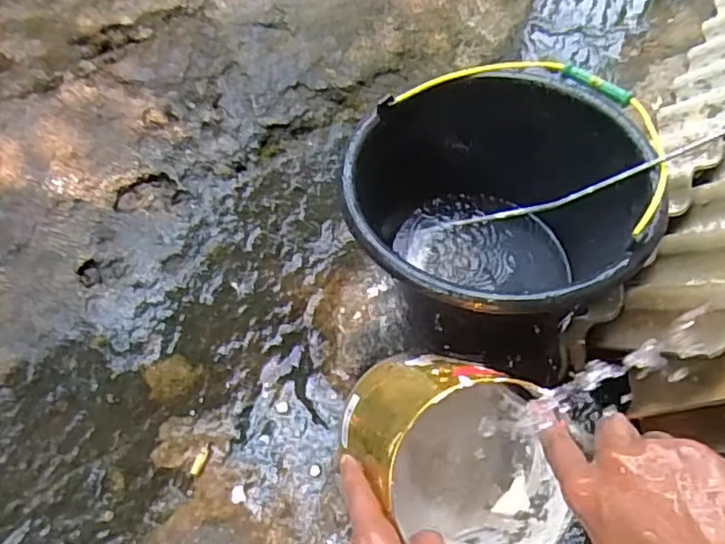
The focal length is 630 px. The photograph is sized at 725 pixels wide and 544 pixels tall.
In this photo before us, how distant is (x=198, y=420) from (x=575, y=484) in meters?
0.402

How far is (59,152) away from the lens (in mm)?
738

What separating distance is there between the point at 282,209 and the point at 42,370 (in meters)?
0.318

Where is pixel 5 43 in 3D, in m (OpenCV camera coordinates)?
(-0.484, -0.309, 0.848)

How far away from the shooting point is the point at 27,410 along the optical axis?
0.610 m

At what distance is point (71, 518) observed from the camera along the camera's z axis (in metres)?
0.589

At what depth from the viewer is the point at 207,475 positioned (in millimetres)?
621

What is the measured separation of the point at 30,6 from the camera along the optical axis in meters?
0.892

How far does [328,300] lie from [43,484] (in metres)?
0.344

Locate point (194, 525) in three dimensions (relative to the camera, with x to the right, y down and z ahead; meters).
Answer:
(-0.161, 0.242, 0.601)

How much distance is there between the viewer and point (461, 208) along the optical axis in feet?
2.497

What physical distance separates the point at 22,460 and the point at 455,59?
773 mm

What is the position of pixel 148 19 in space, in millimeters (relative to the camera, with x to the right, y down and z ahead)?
(-300, -354, 879)

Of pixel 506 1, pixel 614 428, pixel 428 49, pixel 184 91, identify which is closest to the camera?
pixel 614 428

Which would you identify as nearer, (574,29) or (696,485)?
(696,485)

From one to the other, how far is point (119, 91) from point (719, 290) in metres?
0.715

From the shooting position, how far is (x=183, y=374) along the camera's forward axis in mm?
653

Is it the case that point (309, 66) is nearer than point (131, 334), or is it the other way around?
point (131, 334)

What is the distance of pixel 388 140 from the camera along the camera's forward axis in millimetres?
658

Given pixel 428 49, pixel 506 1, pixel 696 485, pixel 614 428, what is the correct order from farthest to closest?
1. pixel 506 1
2. pixel 428 49
3. pixel 614 428
4. pixel 696 485

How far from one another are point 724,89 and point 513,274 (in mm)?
380

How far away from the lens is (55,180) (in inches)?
28.30

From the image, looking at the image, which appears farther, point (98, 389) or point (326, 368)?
point (326, 368)
